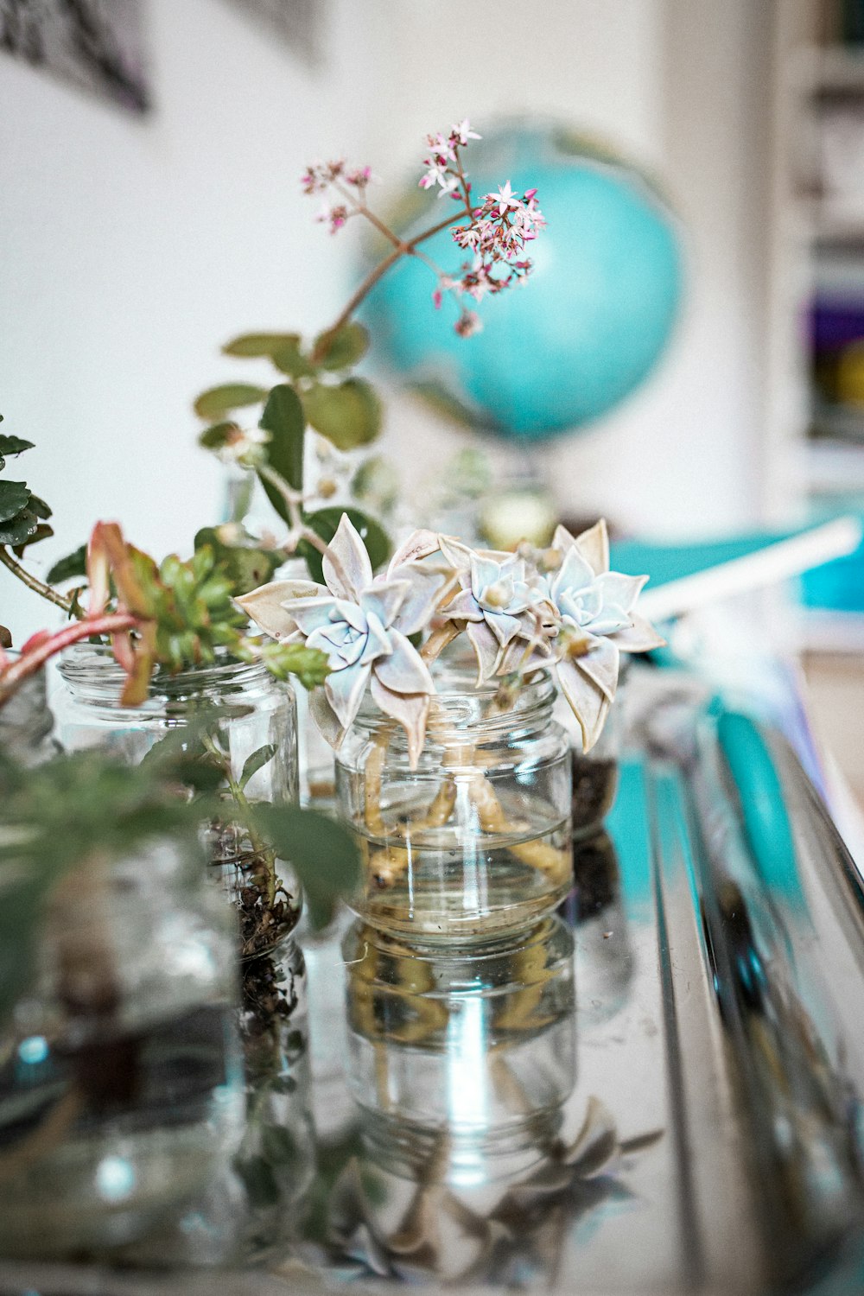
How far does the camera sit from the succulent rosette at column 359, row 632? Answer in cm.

around 46.7cm

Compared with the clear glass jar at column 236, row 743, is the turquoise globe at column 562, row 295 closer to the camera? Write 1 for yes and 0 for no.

0

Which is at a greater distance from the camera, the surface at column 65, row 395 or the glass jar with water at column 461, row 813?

the surface at column 65, row 395

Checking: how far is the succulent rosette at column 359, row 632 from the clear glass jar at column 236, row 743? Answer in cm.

around 7.0cm

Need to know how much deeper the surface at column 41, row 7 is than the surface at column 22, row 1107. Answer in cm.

around 27.1cm

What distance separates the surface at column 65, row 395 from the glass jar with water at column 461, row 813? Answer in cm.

around 29.8cm

